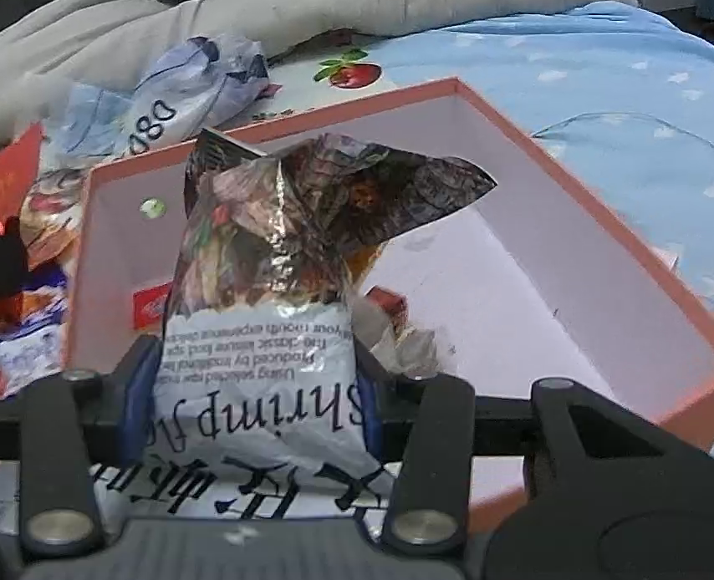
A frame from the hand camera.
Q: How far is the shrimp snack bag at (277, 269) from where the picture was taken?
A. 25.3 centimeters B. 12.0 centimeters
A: B
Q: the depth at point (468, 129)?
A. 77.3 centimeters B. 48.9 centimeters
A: B
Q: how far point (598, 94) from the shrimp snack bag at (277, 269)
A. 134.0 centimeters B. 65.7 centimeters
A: B
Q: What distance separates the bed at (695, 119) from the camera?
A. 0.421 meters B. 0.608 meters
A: B
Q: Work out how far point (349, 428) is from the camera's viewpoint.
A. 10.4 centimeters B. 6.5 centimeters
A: A
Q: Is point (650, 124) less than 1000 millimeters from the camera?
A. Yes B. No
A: A
